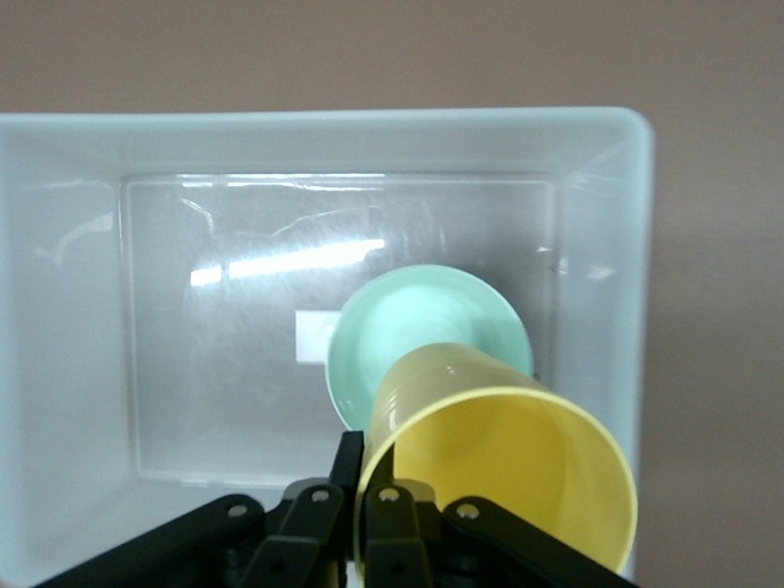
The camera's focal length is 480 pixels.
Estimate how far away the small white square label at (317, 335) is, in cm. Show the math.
Actual span ≈ 3.5 cm
Edges: (317, 311), (317, 363)
Apparent span = 363 - 311 = 52 px
Depth = focal length · actual span / apparent span = 480 · 3.5 / 52 = 32.3 cm
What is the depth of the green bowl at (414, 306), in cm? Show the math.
Actual span ≈ 12.3 cm
Edges: (326, 367), (511, 307)
Apparent span = √((511 - 326)² + (367 - 307)²) = 194 px
Depth = focal length · actual span / apparent span = 480 · 12.3 / 194 = 30.4 cm
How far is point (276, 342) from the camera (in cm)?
32.7
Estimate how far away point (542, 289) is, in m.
0.317
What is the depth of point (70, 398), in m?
0.286
